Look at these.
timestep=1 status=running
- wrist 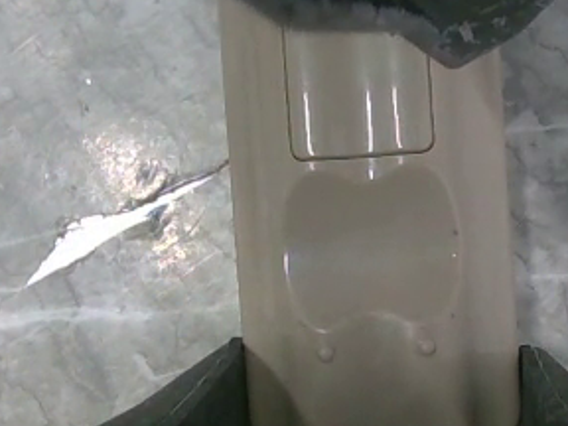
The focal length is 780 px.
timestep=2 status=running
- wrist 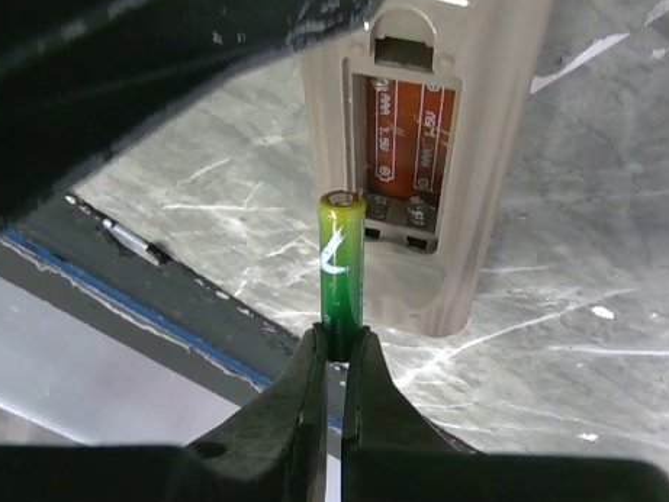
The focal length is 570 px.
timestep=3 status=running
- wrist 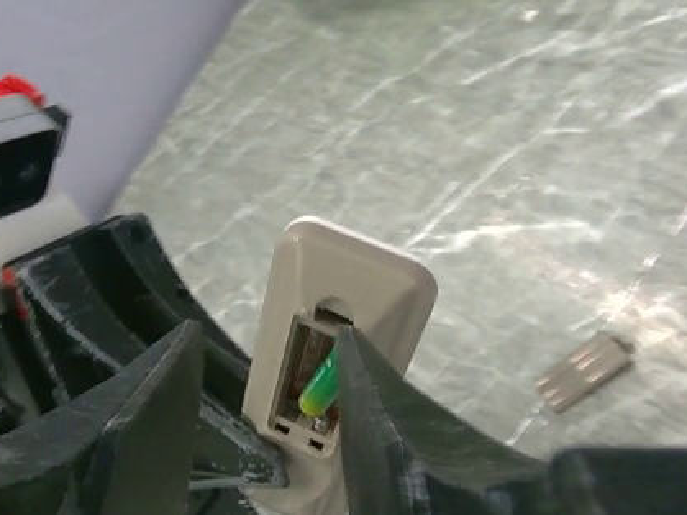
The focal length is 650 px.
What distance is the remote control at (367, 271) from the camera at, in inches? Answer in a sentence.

The camera sees the remote control at (367, 271) at a depth of 7 in.

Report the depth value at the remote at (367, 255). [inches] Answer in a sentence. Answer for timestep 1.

The estimated depth of the remote at (367, 255) from the camera is 5 in.

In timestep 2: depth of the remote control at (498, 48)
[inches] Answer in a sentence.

The scene depth at the remote control at (498, 48) is 4 in.

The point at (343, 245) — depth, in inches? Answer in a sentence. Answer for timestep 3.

The z-distance from the camera to the point at (343, 245) is 7 in.

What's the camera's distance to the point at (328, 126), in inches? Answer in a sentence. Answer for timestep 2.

From the lens, the point at (328, 126) is about 5 in away.

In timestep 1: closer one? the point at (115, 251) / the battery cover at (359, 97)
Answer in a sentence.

Checking the point at (115, 251) against the battery cover at (359, 97), the one with less depth is the battery cover at (359, 97).

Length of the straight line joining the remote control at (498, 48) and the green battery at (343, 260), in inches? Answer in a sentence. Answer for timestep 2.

Going straight from the remote control at (498, 48) to the green battery at (343, 260) covers 2 in.

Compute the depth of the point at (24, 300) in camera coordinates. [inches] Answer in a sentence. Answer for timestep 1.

The distance between the lens and the point at (24, 300) is 6 in.

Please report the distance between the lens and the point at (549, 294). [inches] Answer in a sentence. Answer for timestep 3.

The distance from the camera to the point at (549, 294) is 17 in.

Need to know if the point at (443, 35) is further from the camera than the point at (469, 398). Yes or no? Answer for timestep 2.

no

